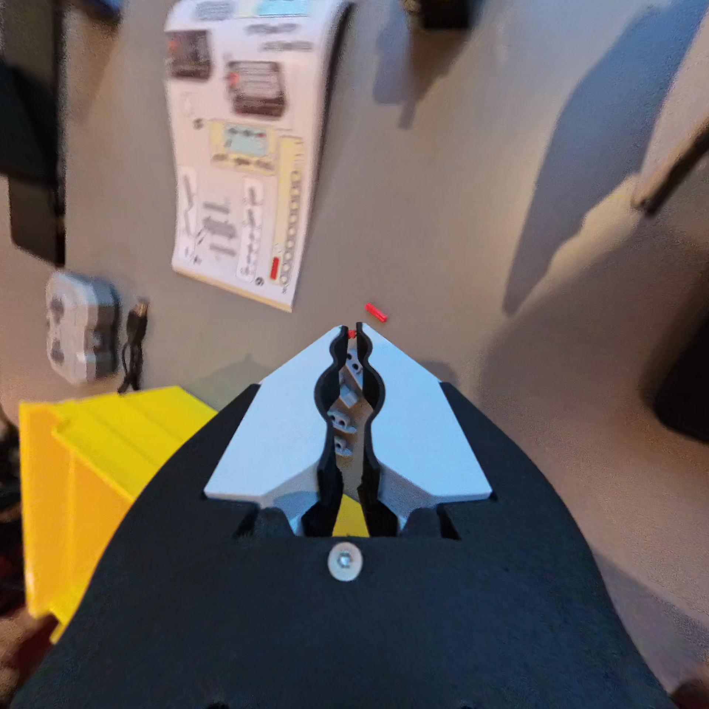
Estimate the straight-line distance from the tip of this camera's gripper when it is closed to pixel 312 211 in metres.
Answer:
0.097

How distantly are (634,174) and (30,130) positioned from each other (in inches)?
19.66

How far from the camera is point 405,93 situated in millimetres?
164

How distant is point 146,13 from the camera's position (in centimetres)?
22.4

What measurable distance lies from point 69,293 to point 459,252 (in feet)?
1.091

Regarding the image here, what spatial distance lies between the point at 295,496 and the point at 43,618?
407.9 centimetres

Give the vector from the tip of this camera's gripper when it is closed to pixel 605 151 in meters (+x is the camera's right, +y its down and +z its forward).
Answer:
(0.115, -0.078, -0.017)

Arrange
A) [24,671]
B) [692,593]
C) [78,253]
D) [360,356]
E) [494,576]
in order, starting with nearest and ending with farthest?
[494,576]
[360,356]
[692,593]
[78,253]
[24,671]

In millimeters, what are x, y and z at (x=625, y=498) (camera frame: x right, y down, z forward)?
(141, 75, 155)

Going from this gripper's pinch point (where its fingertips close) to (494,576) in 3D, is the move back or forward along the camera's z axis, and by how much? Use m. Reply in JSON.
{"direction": "back", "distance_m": 0.105}

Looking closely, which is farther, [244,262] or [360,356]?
[244,262]

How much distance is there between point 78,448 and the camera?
172mm

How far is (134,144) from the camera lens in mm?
252

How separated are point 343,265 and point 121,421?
7.38 inches

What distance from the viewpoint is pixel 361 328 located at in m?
0.129

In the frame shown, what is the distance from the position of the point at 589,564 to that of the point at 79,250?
0.438 metres

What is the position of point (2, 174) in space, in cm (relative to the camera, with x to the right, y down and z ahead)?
(-33.0, -16.9, 27.9)

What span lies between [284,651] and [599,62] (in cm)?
22.6

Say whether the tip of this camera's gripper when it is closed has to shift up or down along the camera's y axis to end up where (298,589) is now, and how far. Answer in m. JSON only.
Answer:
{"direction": "down", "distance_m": 0.051}

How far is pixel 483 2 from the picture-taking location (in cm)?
14.4

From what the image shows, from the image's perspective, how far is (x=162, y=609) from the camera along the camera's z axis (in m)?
0.045

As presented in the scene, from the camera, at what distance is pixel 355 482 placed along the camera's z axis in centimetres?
22.1

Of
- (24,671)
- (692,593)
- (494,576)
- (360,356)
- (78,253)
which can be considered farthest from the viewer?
(24,671)

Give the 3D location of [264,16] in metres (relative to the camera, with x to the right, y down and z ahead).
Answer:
(-0.051, -0.192, 0.169)

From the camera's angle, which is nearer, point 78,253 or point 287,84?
point 287,84

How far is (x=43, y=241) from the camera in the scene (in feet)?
1.085

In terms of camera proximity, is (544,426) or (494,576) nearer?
(494,576)
